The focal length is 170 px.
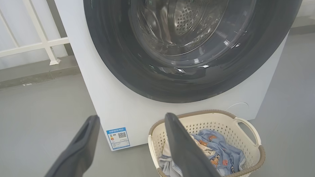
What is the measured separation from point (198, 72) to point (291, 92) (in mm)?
644

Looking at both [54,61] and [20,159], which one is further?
[54,61]

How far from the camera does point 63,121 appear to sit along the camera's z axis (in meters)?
0.736

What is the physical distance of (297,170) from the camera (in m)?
0.529

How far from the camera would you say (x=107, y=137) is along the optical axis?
53.4cm

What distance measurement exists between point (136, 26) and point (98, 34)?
0.101 meters

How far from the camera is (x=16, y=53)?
0.943m

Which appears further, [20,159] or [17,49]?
[17,49]

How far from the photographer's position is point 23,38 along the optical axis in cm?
93.5

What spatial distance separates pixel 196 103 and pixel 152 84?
0.196m

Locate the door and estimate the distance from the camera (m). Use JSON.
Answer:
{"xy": [110, 56], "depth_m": 0.358}

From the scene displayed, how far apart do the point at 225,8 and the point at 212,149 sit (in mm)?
409

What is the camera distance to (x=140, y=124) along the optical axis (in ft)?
1.769

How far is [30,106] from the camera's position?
83.5cm

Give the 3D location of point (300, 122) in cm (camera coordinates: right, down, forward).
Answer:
(54.4, 13.1, 68.2)

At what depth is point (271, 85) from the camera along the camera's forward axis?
0.895 m

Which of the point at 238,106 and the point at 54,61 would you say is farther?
the point at 54,61

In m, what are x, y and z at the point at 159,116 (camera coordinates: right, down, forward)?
(0.005, 0.094, 0.545)
